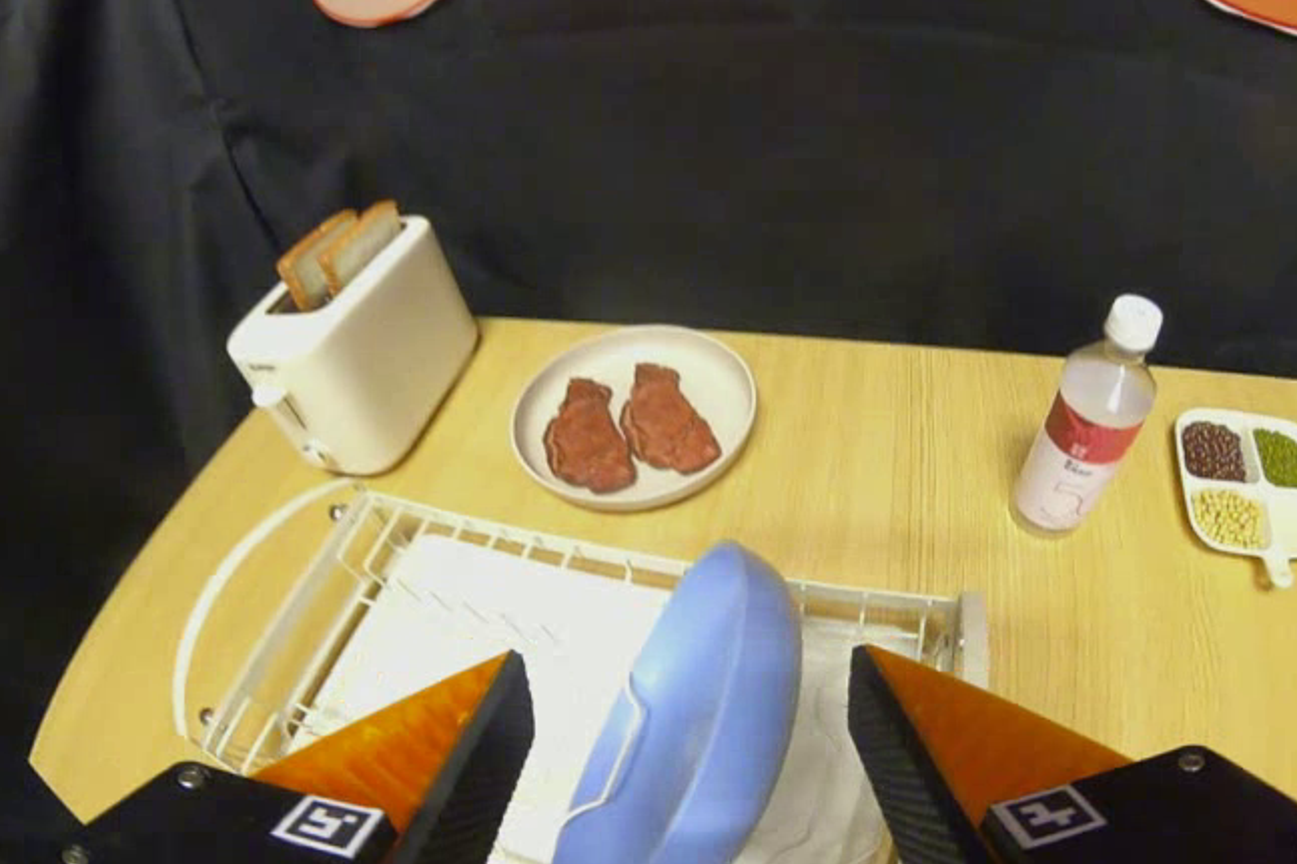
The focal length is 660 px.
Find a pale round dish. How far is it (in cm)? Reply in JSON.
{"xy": [622, 359], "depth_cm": 57.5}
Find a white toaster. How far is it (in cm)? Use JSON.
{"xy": [359, 371], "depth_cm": 46.0}
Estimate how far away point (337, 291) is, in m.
0.463
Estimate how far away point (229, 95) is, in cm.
62.8
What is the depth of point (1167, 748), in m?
0.244
